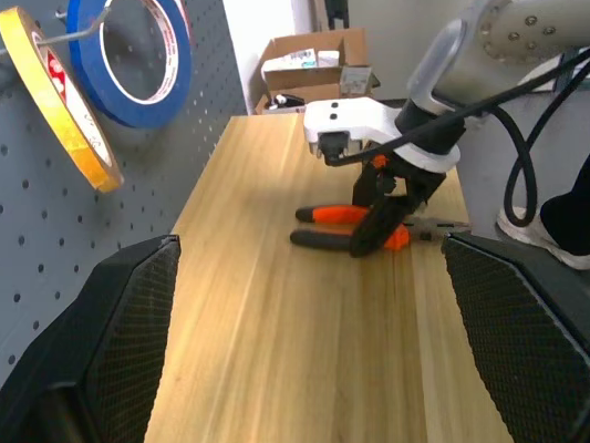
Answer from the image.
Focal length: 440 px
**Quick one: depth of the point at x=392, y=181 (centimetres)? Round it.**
34

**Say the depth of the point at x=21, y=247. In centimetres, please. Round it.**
25

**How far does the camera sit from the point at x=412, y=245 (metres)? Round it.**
0.39

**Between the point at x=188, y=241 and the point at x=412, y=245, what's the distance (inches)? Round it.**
8

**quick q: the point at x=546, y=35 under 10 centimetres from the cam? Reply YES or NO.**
NO

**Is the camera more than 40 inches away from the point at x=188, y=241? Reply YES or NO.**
NO

